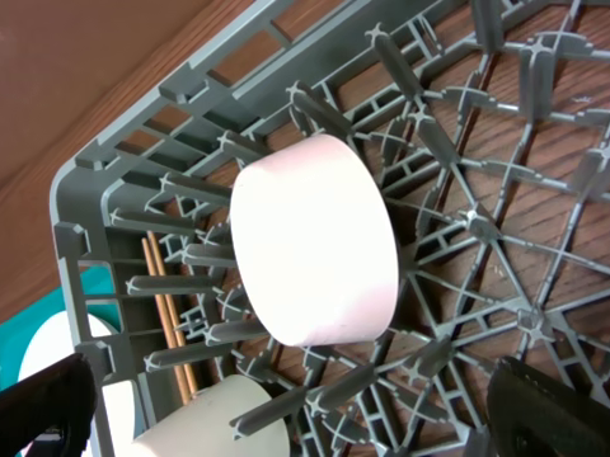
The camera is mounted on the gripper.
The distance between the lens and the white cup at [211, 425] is 24.5 centimeters.
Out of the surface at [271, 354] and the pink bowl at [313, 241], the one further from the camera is the surface at [271, 354].
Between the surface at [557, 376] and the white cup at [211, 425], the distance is 19.6 centimeters.
